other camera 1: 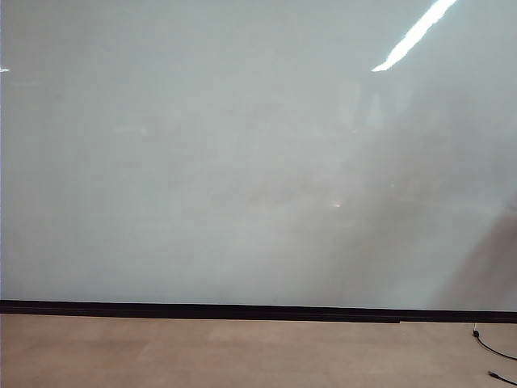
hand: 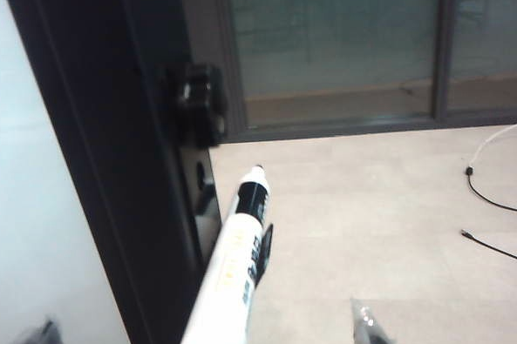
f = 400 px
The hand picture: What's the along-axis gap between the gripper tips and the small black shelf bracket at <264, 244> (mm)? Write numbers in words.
thirty-five millimetres
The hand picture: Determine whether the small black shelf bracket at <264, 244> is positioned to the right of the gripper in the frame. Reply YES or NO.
YES
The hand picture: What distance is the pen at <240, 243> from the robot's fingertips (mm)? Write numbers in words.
thirty-two millimetres
